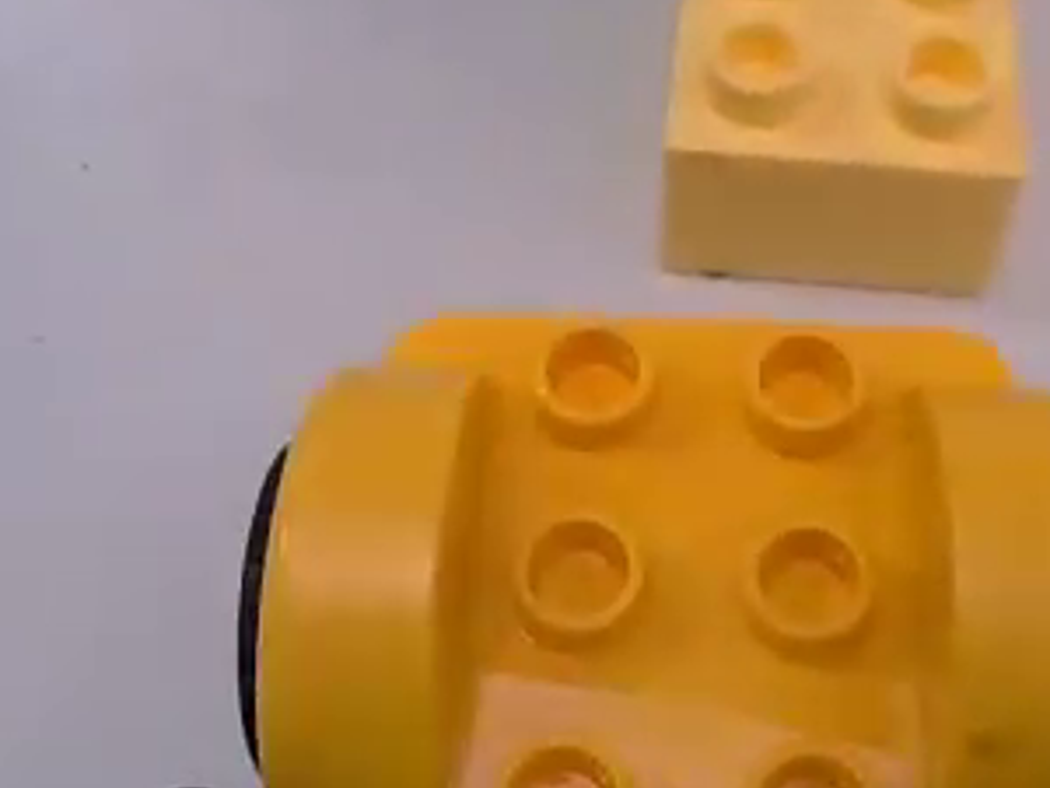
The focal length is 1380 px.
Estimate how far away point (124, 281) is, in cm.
13.5
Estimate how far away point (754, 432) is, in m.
0.10
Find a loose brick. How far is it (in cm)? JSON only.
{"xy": [838, 89], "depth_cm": 12.5}
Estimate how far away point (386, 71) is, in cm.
14.9
